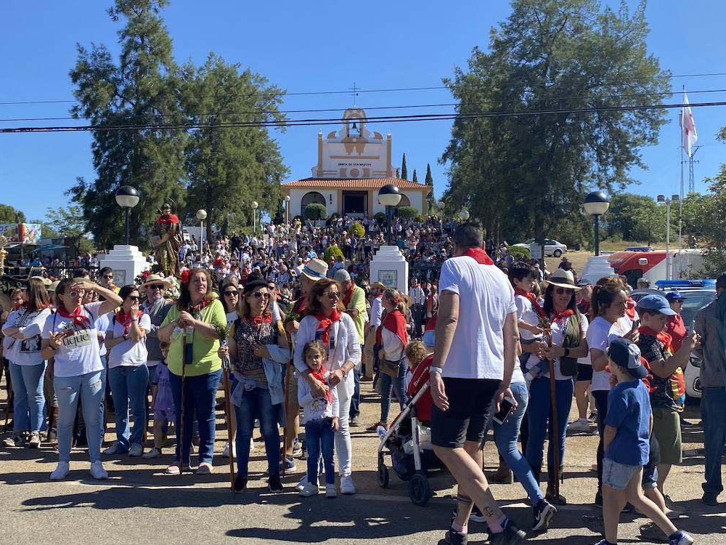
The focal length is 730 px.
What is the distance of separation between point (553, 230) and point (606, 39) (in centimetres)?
865

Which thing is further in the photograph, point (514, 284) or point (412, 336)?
point (412, 336)

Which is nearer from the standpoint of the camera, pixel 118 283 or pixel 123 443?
pixel 123 443

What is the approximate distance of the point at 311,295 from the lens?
241 inches

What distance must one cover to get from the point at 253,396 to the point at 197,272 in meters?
1.28

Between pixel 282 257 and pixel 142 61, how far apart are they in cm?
1206

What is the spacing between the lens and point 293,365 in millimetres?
6357

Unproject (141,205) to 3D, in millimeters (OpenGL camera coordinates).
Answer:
(-10859, 3305, -35740)

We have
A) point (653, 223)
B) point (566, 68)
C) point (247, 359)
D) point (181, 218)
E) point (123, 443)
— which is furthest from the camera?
point (653, 223)

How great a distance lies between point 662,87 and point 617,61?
2336mm

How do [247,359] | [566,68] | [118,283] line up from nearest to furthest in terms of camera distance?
[247,359]
[118,283]
[566,68]

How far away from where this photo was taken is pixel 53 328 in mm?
6681

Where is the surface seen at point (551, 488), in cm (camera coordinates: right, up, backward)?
(149, -171, -580)

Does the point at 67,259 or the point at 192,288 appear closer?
the point at 192,288

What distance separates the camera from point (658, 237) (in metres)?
63.6

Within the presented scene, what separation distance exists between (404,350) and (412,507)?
255 cm

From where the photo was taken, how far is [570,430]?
8.82m

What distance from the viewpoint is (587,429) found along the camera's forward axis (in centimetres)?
886

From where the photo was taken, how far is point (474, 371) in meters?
4.51

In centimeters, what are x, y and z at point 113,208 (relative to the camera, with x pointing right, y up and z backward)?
(-1252, 320, -3652)

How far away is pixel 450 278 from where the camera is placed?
4.55 m

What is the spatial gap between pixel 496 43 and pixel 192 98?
51.0 feet

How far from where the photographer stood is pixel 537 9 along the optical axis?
3164 centimetres
